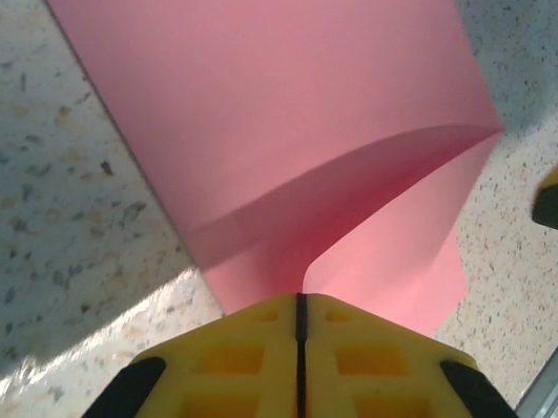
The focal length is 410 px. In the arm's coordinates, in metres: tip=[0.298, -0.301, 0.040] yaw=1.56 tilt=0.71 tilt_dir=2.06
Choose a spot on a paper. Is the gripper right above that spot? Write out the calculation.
Paper: at (279, 61)
Where the gripper would land: (241, 273)
Offset right in the picture ~ 0.012 m
Offset up in the picture ~ 0.059 m
Picture right, in the arm's axes = (cos(yaw), sin(yaw)) = (cos(1.56), sin(1.56)) = (0.011, 1.000)
Picture up, in the arm's axes = (-sin(yaw), cos(yaw)) = (-1.000, 0.011)
Move = offset right * picture right + offset up * picture up = 0.012 * (0.011, 1.000) + 0.059 * (-1.000, 0.011) = (-0.059, 0.013) m
New position = tip + move = (0.298, -0.301) + (-0.059, 0.013) = (0.239, -0.288) m
Length of the move = sqrt((-0.059)**2 + 0.013**2) = 0.060 m
Lined up (within 0.02 m)? 0.060 >= 0.02, so no
